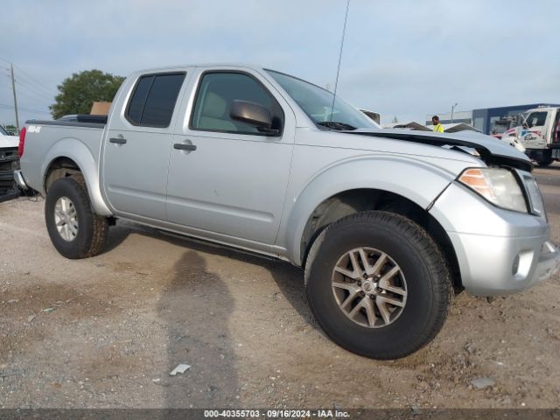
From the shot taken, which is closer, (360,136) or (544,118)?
(360,136)

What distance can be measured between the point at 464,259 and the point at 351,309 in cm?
75

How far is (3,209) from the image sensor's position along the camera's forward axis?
308 inches

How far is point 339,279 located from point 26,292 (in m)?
2.73

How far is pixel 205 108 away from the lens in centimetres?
375

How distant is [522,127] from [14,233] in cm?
1994

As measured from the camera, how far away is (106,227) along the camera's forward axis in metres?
4.64

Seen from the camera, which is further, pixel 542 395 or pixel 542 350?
pixel 542 350

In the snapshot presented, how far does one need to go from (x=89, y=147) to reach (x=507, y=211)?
145 inches

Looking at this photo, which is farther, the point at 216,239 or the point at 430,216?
the point at 216,239

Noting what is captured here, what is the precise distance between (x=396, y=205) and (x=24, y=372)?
2511mm

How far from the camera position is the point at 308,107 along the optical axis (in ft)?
11.2

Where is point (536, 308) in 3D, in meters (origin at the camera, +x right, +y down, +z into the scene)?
(2.01, 0.77, 3.56)

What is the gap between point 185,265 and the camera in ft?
15.1

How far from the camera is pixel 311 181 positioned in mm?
3023

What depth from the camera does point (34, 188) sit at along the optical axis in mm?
5105

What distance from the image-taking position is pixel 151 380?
8.41ft

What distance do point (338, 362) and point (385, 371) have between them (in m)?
0.28

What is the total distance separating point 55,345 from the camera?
295 centimetres

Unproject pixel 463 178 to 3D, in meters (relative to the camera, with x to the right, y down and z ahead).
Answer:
(1.02, -0.17, 2.53)

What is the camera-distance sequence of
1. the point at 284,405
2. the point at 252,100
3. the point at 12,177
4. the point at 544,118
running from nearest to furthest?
the point at 284,405 < the point at 252,100 < the point at 12,177 < the point at 544,118

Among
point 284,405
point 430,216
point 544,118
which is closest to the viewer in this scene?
point 284,405

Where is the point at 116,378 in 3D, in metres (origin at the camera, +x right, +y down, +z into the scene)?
(-0.92, 0.95, 2.57)
